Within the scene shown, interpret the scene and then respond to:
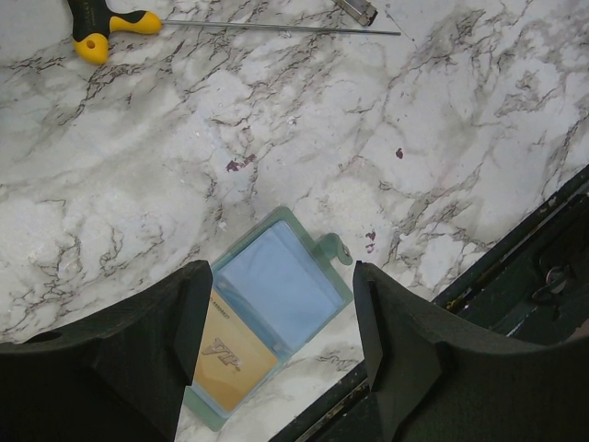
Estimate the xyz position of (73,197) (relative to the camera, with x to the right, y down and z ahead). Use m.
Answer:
(-0.155, -0.019, 0.247)

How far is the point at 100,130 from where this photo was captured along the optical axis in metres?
0.250

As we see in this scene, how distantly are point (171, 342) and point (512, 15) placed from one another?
437mm

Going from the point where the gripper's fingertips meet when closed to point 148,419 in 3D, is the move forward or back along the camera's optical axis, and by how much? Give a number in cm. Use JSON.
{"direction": "back", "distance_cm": 6.2}

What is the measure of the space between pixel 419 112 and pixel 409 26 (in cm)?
7.7

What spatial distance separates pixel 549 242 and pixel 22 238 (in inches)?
19.27

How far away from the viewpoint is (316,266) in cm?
30.3

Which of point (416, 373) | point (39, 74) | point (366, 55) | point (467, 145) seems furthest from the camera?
point (467, 145)

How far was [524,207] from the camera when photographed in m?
0.384

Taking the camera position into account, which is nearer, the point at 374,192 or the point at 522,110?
the point at 374,192

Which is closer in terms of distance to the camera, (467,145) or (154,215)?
(154,215)

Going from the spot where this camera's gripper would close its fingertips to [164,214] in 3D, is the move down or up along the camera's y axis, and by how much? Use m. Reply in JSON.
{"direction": "up", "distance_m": 0.027}

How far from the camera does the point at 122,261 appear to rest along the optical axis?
0.854ft

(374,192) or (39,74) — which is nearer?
(39,74)

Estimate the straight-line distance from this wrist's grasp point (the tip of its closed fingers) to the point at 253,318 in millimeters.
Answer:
148

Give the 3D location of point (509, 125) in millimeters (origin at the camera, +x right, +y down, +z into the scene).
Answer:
(219, -103, 370)

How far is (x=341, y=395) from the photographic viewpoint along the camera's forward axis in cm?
33.1

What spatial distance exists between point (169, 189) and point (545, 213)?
0.391m

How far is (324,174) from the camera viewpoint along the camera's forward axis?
0.307 metres

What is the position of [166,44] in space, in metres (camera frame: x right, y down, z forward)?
(-0.096, -0.131, 0.260)

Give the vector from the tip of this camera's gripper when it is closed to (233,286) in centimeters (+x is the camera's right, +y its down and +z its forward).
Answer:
(-4.3, 2.9, 12.9)

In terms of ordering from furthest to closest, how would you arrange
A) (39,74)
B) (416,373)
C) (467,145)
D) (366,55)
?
(467,145) > (366,55) > (39,74) > (416,373)

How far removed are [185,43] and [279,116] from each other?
8.6 cm

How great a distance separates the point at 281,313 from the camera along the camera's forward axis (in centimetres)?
29.2

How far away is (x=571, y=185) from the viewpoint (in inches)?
15.98

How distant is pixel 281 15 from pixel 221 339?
25.8cm

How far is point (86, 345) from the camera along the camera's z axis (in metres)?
0.064
